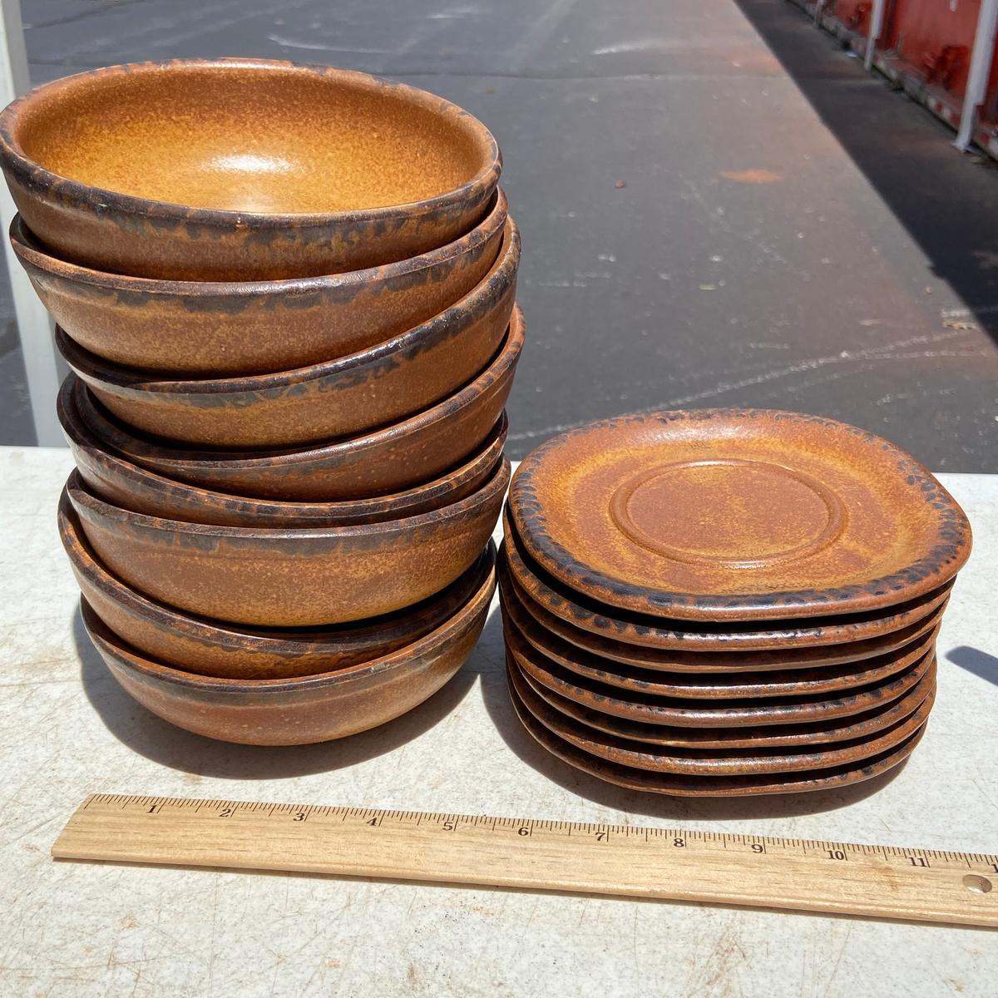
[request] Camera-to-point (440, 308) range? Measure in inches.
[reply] 19.3
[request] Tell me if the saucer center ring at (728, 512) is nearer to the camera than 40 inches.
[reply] Yes.
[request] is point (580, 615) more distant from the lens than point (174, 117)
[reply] No.
